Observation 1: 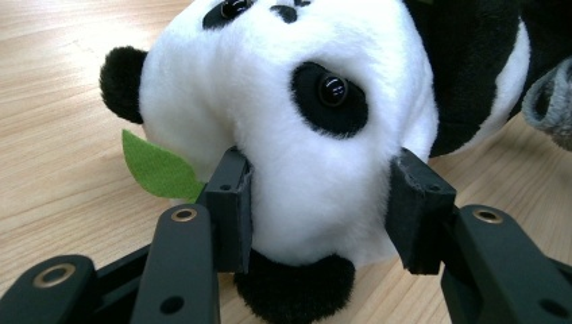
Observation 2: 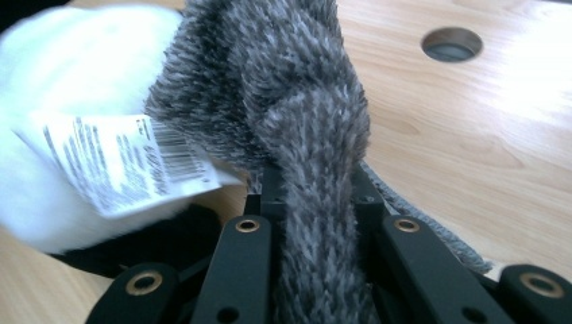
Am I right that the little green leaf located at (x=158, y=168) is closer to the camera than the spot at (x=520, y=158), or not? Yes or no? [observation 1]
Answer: Yes.
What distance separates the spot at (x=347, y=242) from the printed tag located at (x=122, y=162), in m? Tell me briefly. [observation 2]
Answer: Best guess: 0.087 m.
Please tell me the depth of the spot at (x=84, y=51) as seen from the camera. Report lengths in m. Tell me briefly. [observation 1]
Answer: Close to 0.200 m.
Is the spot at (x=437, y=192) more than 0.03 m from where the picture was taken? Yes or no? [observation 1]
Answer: Yes.
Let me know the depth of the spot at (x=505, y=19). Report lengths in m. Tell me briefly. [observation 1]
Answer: It's roughly 0.094 m from the lens.
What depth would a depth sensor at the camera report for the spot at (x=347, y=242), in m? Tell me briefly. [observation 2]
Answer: Around 0.070 m.
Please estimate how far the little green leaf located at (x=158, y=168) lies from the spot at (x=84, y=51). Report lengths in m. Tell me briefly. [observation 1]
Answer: Just about 0.152 m.
